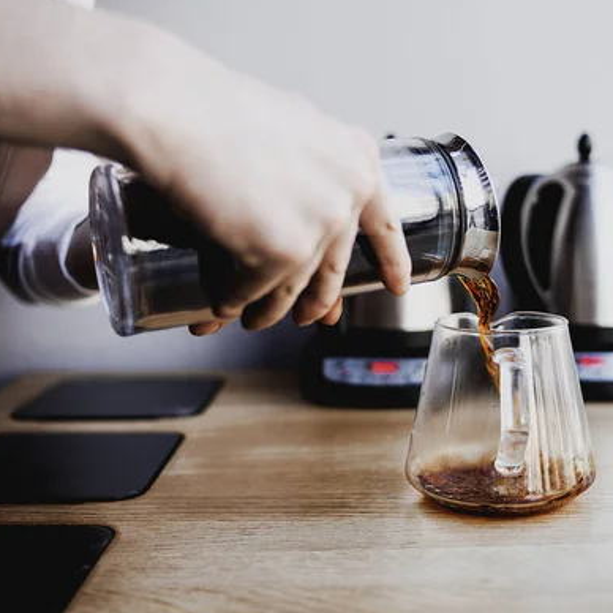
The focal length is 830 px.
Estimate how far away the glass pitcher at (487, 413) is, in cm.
67.1
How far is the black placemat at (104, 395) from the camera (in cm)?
105.8
